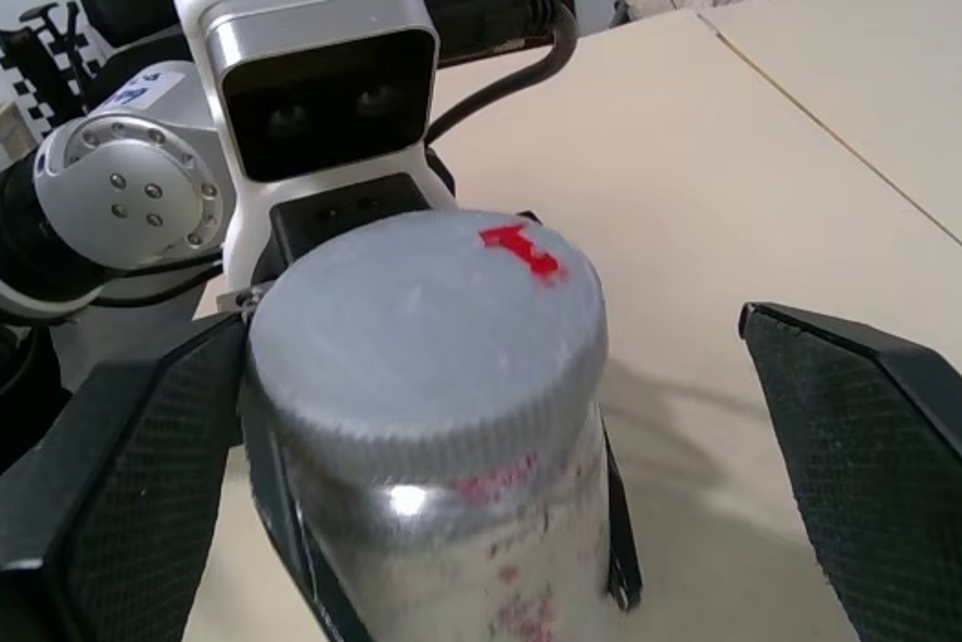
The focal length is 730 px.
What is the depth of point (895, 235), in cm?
35.3
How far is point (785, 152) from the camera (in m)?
0.43
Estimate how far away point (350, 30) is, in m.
0.12
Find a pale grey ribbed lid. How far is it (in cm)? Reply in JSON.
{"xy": [425, 352], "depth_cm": 8.7}
